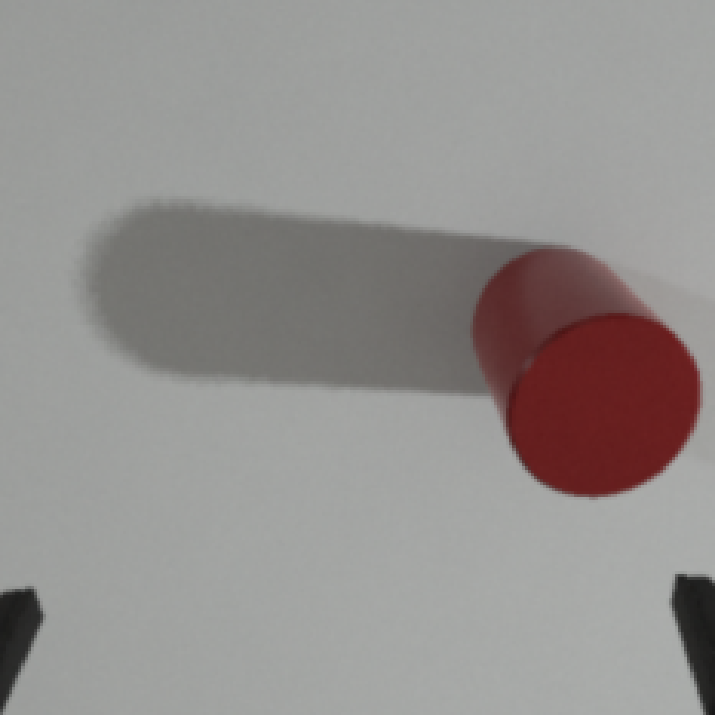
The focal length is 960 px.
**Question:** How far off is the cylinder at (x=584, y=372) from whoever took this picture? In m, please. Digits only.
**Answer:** 0.178

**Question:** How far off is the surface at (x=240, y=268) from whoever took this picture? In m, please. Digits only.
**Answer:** 0.227

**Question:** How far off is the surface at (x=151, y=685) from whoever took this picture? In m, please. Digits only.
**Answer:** 0.263

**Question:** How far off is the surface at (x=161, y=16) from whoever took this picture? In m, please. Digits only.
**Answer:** 0.211

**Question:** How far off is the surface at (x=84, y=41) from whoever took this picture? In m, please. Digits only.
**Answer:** 0.212

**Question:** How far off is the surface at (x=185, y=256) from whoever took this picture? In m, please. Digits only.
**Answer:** 0.226

